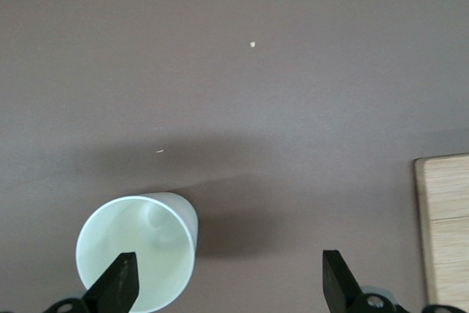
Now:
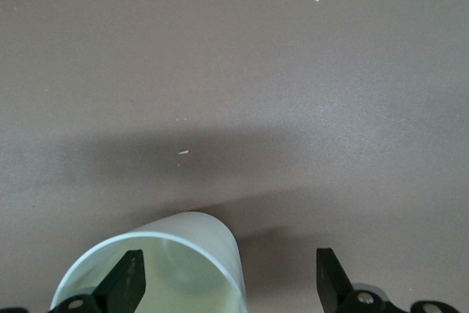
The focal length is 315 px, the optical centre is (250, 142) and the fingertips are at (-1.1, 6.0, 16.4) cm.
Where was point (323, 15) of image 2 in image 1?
[257, 57]
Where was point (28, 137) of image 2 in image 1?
[48, 140]
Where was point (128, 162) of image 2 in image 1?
[120, 158]
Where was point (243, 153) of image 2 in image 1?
[202, 152]
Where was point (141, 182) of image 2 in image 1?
[129, 172]
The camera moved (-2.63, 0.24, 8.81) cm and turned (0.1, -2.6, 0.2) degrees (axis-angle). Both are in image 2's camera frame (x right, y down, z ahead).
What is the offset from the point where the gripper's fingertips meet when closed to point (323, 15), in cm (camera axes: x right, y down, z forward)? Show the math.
In image 1: (257, 57)
Lens distortion: small
With the camera's turn undone = (257, 57) rotated by (-0.1, 2.6, -0.2) degrees = (271, 57)
Disparity in x = 271 − 323 = -52 px
Pixels from centre = 271 − 250 = 21 px
Depth = (focal length × move right − pixels from centre × move ahead) ÷ disparity = (315 × (-2.63) − 21 × 8.81) ÷ (-52) = (-828.45 − 185.01) ÷ (-52) = -1013.46 ÷ (-52) = 19.5 cm
Right of the camera = (x − centre x) × depth ÷ focal length = (323 − 250) × 19.5 ÷ 315 = 4.5 cm
Down from the camera = (y − centre y) × depth ÷ focal length = (15 − 142) × 19.5 ÷ 315 = -7.9 cm
From the fingertips = (right, down, depth) − fingertips = (4.5, -7.9, 19.5) − (-1.1, 6.0, 16.4) = (5.6, -13.9, 3.1) cm
Between the fingers? no
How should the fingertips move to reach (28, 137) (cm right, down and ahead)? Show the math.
In image 1: (48, 140)
Lens distortion: small
With the camera's turn undone = (48, 140) rotated by (-0.1, 2.6, -0.2) degrees = (68, 141)
Disparity in x = 68 − 28 = 40 px
Pixels from centre = 68 − 250 = -182 px
Depth = (focal length × move right − pixels from centre × move ahead) ÷ disparity = (315 × (-2.63) − (-182) × 8.81) ÷ 40 = (-828.45 − (-1603.42)) ÷ 40 = 774.97 ÷ 40 = 19.4 cm
Right of the camera ≈ -13.9 cm
Down from the camera ≈ -0.3 cm
From the fingertips = (right, down, depth) − fingertips = (-13.9, -0.3, 19.4) − (-1.1, 6.0, 16.4) = (-12.8, -6.3, 3.0) cm
Between the fingers? no
